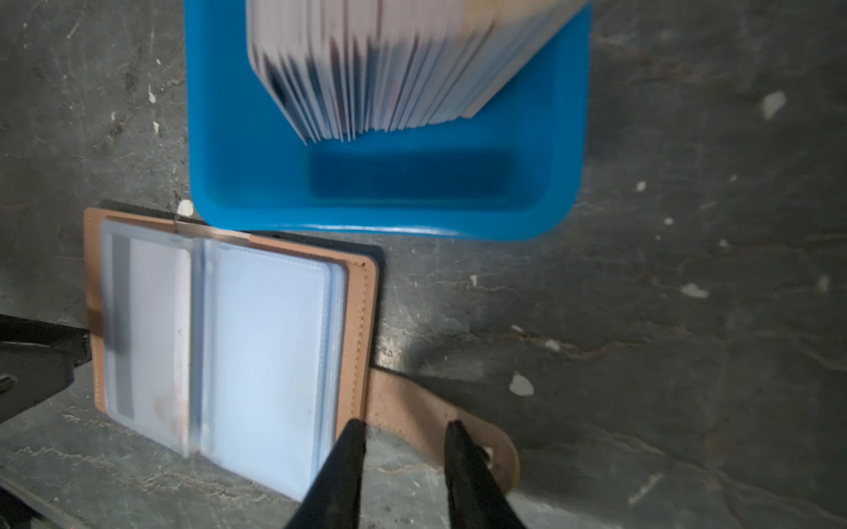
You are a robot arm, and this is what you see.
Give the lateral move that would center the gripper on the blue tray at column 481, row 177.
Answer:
Right: 0.9 inches.
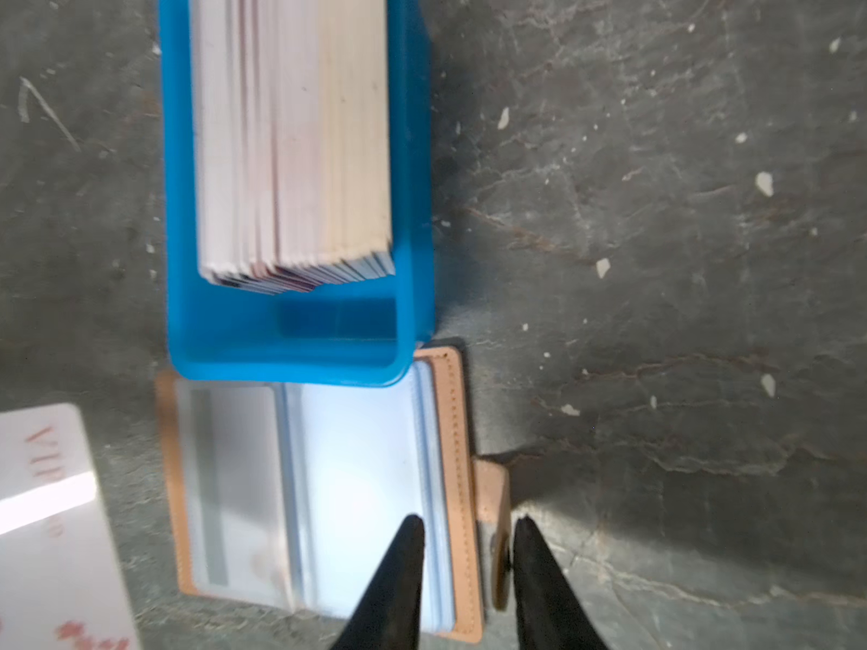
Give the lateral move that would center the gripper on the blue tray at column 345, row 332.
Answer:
Left: 2.2 inches.
